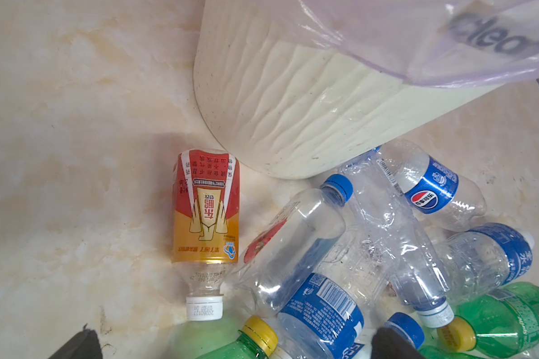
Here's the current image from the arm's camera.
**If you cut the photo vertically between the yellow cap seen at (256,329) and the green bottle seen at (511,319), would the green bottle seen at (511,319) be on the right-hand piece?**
yes

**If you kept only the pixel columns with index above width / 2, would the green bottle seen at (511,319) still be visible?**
yes

